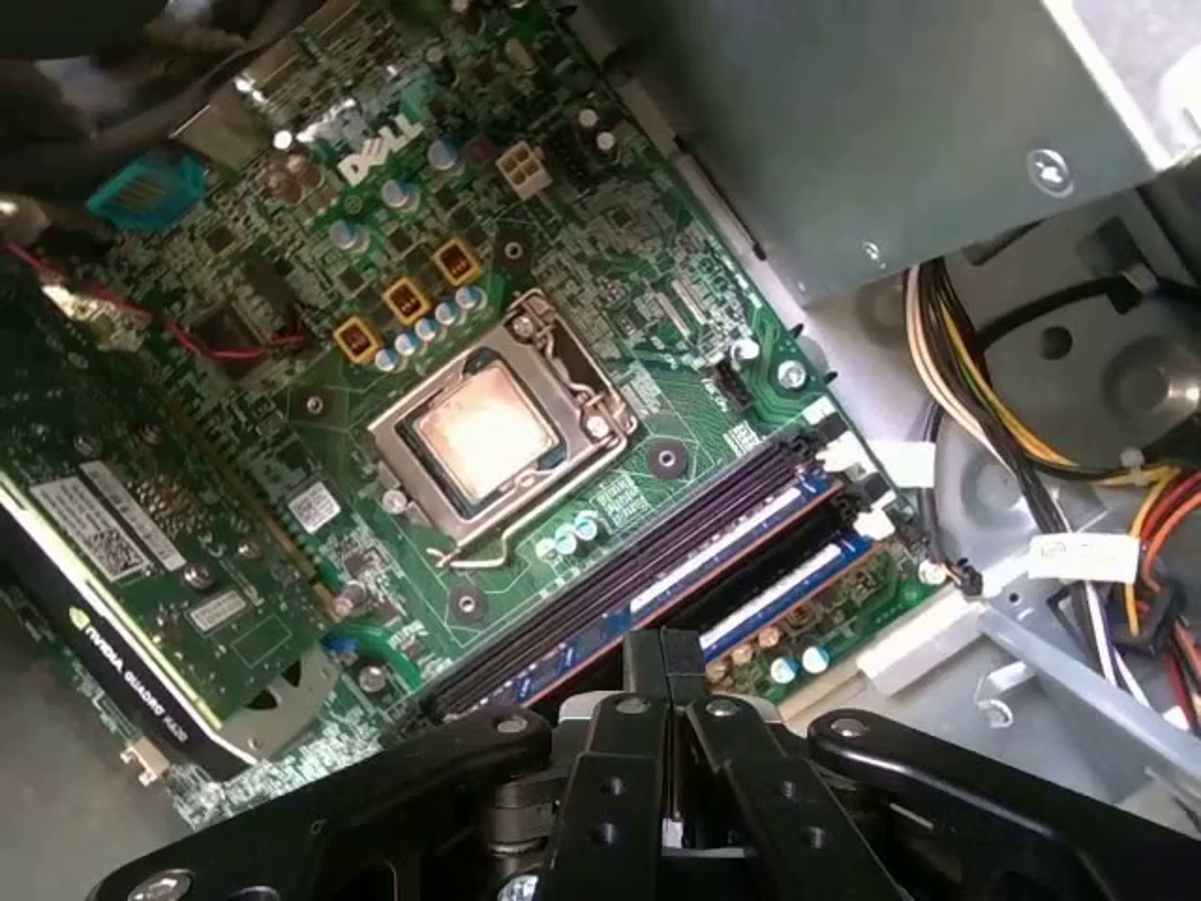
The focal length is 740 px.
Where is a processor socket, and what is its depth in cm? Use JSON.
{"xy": [518, 421], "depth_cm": 21.4}
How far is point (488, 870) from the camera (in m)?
0.105
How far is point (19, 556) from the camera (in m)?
0.156
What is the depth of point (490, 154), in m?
0.208
